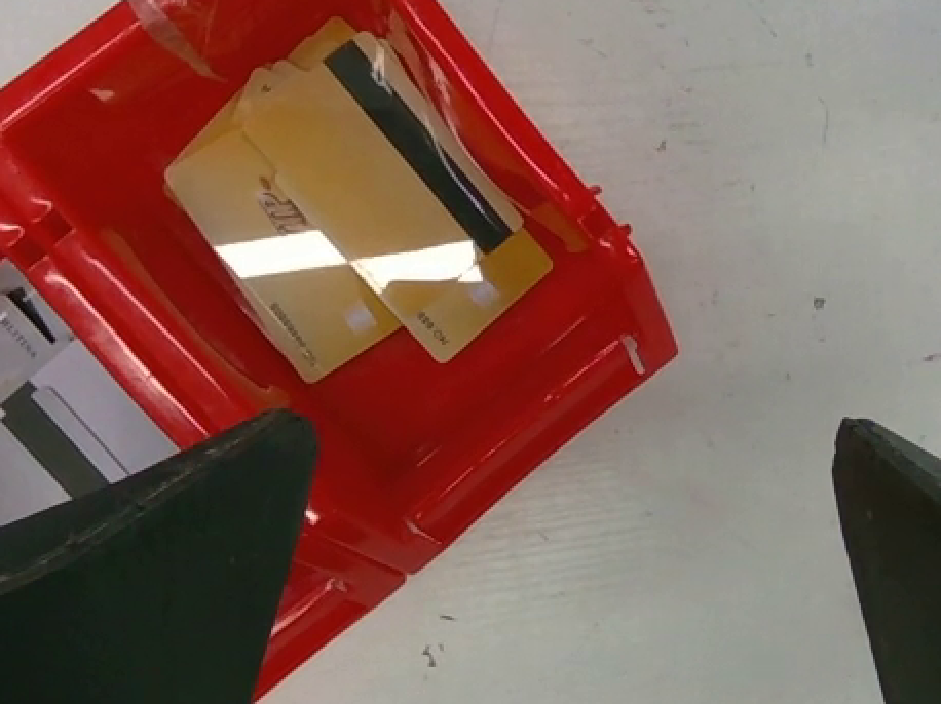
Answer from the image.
From the wrist camera view, how far is the red compartment tray at x=44, y=173 from the fingertips?
Answer:
Looks like 174 millimetres.
